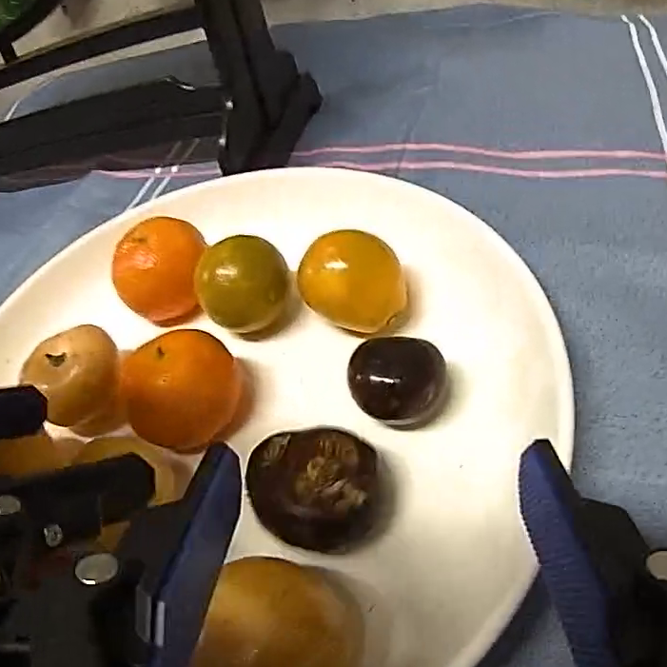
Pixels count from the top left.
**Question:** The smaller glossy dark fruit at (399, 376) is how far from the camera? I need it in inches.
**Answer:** The smaller glossy dark fruit at (399, 376) lies at roughly 7.2in from the camera.

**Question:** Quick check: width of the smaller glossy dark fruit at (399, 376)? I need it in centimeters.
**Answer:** The real-world width of the smaller glossy dark fruit at (399, 376) is close to 3.1cm.

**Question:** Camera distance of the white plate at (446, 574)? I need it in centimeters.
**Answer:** Along the camera's viewing axis, the white plate at (446, 574) is 14.9cm out.

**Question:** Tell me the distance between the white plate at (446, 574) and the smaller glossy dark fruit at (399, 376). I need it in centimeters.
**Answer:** From the white plate at (446, 574) to the smaller glossy dark fruit at (399, 376) it is 6.3cm.

